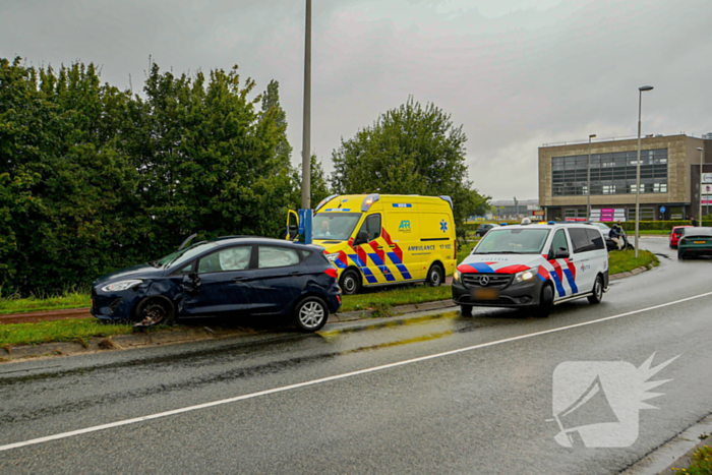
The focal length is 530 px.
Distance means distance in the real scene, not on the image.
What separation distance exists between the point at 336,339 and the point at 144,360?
9.58 ft

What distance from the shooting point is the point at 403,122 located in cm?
3284

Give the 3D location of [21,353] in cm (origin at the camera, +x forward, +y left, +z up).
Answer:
(712, 451, -156)

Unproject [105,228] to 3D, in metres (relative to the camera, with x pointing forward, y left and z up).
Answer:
(20.38, 9.68, 0.35)

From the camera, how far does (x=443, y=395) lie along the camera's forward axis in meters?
5.48

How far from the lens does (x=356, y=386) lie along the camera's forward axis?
5.80 m

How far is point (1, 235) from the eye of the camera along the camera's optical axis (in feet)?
58.7

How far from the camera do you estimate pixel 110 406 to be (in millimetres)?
5070

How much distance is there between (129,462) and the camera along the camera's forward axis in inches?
150

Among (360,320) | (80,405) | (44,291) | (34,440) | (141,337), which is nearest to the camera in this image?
(34,440)

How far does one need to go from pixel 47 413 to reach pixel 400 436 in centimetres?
325

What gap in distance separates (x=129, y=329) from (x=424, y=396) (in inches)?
193

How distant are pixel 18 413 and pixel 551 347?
6670 mm

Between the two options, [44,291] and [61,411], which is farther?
[44,291]

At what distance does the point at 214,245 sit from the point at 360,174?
2018cm

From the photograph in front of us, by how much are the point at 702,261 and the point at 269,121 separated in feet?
71.4

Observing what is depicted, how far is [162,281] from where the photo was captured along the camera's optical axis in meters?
8.17

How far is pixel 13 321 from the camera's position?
9.54 meters

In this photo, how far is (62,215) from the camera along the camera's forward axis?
1978 centimetres

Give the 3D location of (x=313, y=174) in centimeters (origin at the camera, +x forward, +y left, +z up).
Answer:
(2623, 210, 314)

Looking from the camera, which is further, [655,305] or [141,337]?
[655,305]

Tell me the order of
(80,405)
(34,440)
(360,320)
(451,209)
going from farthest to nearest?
1. (451,209)
2. (360,320)
3. (80,405)
4. (34,440)
